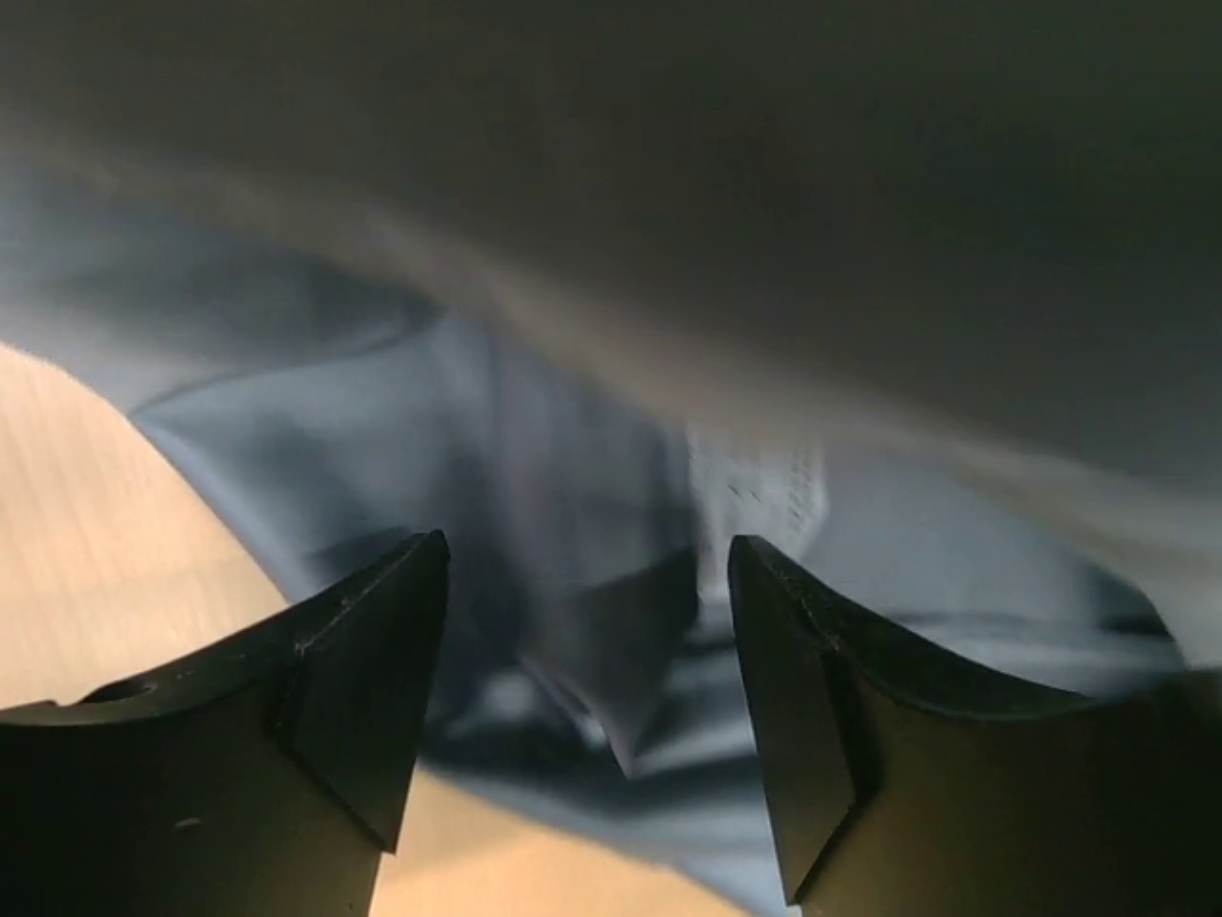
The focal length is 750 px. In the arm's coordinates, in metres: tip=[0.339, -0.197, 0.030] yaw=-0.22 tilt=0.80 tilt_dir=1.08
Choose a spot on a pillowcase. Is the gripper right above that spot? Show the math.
Pillowcase: pixel (478, 438)
Where the gripper would land: (577, 538)
Gap right in the picture: about -0.019 m
Gap up in the picture: about 0.021 m
Picture right, in the arm's axes = (cos(yaw), sin(yaw)) = (cos(-0.22), sin(-0.22)) = (0.976, -0.218)
Picture up, in the arm's axes = (-sin(yaw), cos(yaw)) = (0.218, 0.976)
Move = gap right * picture right + gap up * picture up = -0.019 * (0.976, -0.218) + 0.021 * (0.218, 0.976) = (-0.014, 0.025) m
Goal = tip + move = (0.339, -0.197) + (-0.014, 0.025) = (0.325, -0.172) m
Length of the move = sqrt((-0.014)^2 + 0.025^2) = 0.029 m
Lined up (within 0.02 m)? 0.029 >= 0.02, so no
